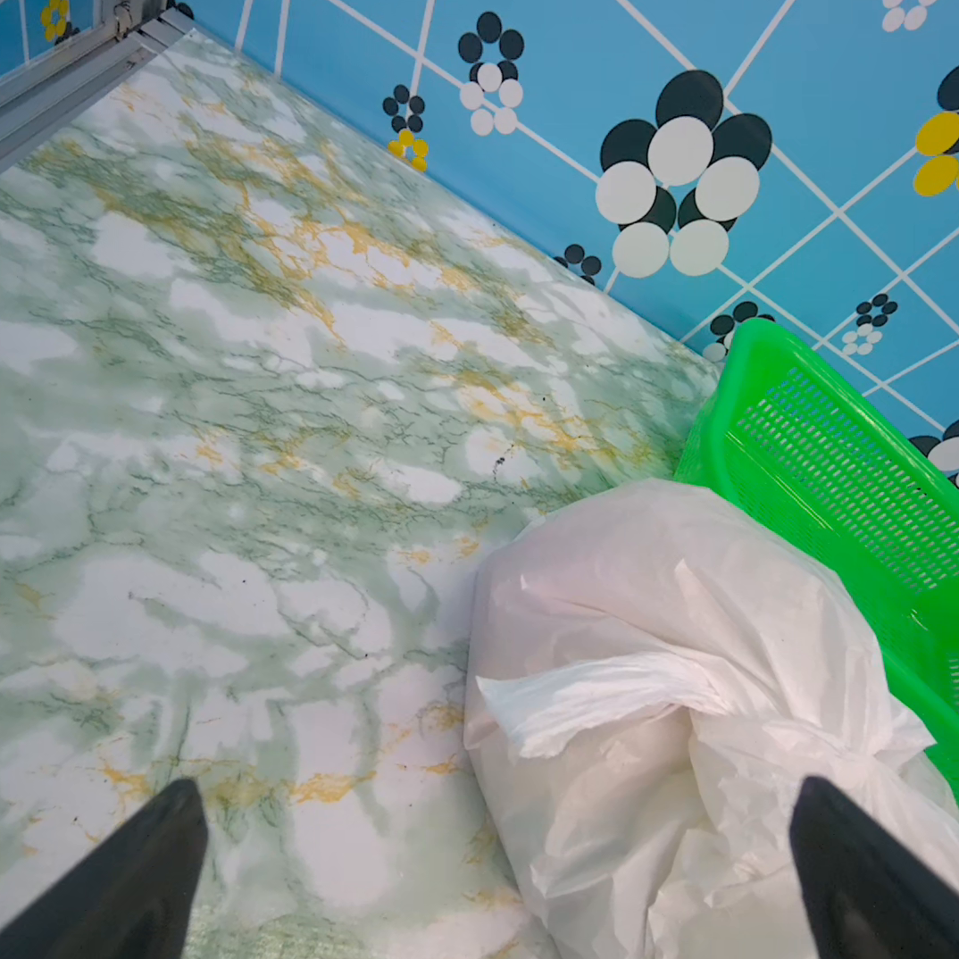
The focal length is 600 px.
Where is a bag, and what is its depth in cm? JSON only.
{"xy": [681, 679], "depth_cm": 22.9}
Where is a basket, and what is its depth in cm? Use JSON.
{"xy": [794, 448], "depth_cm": 55.7}
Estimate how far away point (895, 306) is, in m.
0.607
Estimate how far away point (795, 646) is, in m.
0.248
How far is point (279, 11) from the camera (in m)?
0.492
